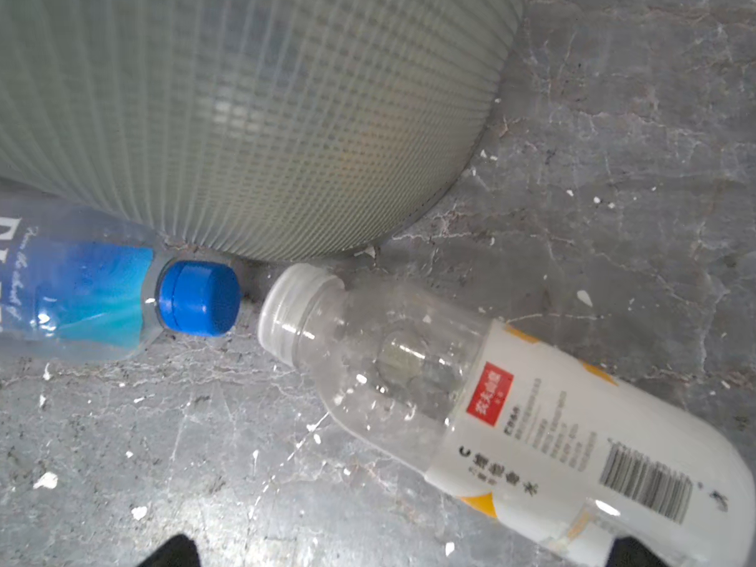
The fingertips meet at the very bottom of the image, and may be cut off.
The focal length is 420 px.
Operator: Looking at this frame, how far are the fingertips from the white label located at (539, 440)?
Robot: 0.061 meters.
